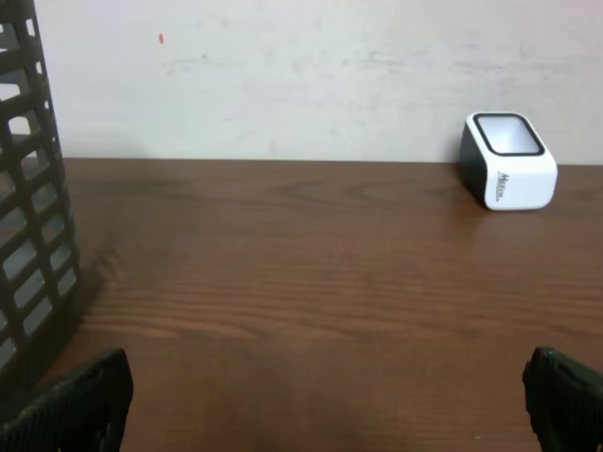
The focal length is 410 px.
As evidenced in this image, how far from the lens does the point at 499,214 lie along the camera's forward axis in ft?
1.56

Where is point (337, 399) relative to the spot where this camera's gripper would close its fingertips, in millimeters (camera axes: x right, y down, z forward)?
(20, 82, 175)

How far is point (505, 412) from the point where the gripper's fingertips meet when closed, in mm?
227

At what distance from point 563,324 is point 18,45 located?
425 millimetres

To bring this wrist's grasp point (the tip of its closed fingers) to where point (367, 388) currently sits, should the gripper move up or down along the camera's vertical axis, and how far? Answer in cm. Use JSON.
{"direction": "down", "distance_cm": 7.8}

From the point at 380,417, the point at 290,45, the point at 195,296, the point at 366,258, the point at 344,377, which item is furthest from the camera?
the point at 290,45

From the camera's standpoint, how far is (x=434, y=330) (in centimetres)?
32.1

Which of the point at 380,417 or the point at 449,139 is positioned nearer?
the point at 380,417

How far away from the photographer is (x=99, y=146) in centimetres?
61.6

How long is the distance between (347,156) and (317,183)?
0.09 meters

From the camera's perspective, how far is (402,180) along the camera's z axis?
21.84 inches

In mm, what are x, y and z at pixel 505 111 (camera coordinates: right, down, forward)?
(295, -166, 570)

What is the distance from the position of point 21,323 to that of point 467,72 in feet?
1.84

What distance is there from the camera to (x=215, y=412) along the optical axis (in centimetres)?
26.5

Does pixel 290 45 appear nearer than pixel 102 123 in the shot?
Yes

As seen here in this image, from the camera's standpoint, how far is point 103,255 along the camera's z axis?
0.41m

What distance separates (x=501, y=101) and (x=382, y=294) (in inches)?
14.95

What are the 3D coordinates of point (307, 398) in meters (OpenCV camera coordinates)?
(0.004, 0.115, 0.272)

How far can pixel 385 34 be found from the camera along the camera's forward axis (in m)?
0.52

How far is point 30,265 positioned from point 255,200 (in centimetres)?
28.0

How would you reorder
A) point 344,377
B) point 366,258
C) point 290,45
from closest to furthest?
point 344,377
point 366,258
point 290,45

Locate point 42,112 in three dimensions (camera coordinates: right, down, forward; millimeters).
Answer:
(-158, -69, 256)

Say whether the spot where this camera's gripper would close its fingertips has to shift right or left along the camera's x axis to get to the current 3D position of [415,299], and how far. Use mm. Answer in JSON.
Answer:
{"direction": "right", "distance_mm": 95}

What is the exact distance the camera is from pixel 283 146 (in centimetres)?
60.6

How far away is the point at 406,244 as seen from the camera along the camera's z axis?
42.4 centimetres

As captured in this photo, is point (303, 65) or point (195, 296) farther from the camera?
point (303, 65)

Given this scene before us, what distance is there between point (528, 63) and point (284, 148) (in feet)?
1.17
